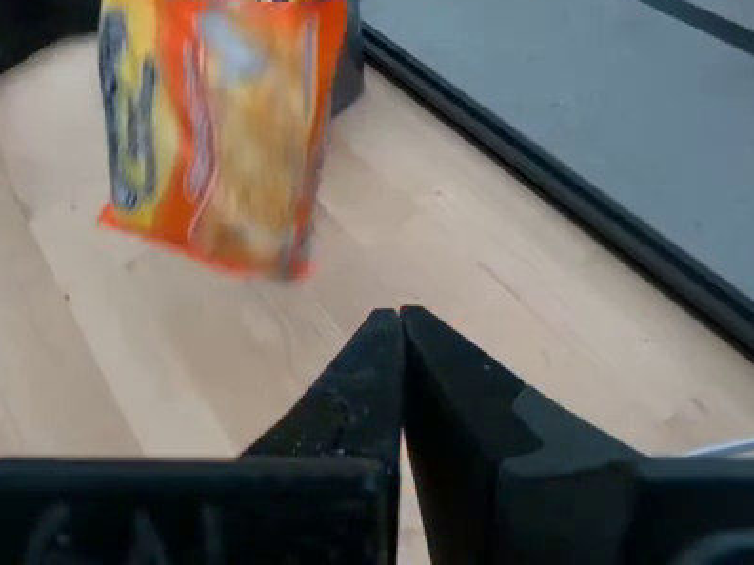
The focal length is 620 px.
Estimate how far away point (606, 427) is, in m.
0.33
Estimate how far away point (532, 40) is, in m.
1.67
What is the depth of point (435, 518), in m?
0.08
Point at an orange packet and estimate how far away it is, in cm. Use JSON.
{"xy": [221, 109], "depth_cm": 26.0}
